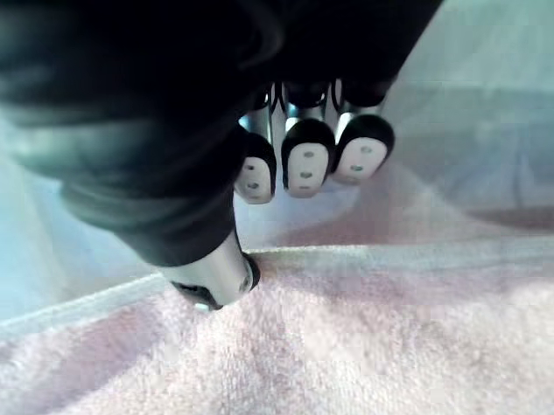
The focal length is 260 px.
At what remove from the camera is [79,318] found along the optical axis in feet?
0.479

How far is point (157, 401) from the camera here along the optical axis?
12.1cm

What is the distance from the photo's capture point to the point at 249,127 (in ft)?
0.344

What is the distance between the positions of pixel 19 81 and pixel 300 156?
0.081 metres

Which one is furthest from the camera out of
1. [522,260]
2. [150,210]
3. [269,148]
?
[522,260]

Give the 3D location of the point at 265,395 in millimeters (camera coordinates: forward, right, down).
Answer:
(118, -5, 86)

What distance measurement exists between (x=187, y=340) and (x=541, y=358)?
0.567 ft

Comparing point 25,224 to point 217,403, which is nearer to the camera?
point 217,403

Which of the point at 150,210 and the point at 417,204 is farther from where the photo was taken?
the point at 417,204

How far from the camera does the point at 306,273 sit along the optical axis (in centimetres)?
14.5

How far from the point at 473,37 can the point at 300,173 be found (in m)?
0.132

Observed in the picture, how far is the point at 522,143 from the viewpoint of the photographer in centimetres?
15.9

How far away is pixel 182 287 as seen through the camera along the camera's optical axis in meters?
0.099

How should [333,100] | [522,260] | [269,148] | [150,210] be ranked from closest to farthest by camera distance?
[150,210] < [269,148] < [333,100] < [522,260]

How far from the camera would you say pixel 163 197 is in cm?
6.3

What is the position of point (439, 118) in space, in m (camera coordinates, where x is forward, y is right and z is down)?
(0.158, 0.094, -0.052)

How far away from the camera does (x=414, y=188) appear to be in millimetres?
164

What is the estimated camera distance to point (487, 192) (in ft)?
0.539

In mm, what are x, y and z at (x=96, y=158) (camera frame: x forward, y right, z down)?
(50, -35, -9)

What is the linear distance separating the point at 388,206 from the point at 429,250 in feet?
0.110

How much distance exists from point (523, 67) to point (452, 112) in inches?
1.75

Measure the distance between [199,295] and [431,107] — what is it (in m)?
0.161

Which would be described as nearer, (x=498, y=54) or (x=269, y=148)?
(x=269, y=148)
